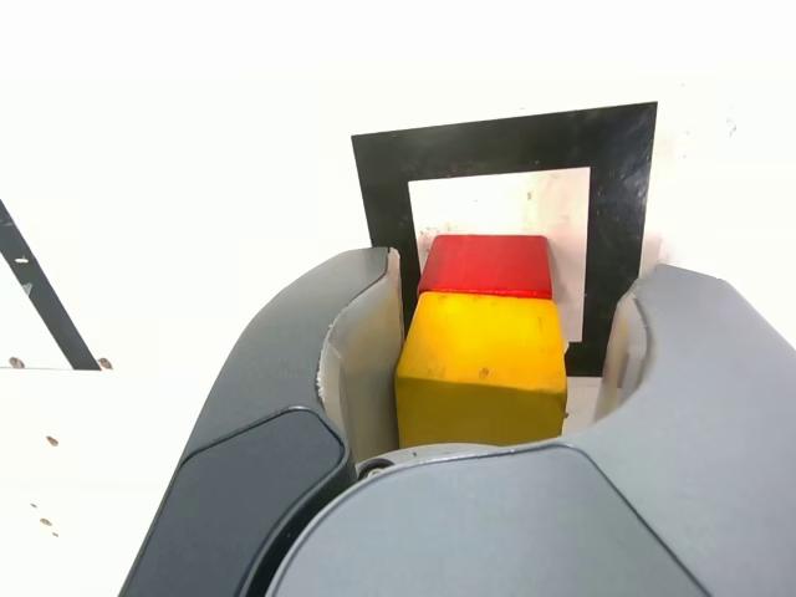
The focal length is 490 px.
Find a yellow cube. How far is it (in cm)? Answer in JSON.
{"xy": [479, 373], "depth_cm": 11.5}
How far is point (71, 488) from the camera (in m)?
0.343
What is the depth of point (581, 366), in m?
0.197
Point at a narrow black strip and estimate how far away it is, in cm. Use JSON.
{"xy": [20, 249], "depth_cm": 23.2}
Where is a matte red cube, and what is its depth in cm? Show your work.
Location: (470, 264)
Endpoints: (426, 263), (548, 267)
Size in the image = √((548 - 426)² + (267 - 263)²) = 122 px
True size ≈ 3.8 cm
Depth = focal length · true size / size in the image = 490 · 3.8 / 122 = 15.3 cm
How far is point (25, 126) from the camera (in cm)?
19.5
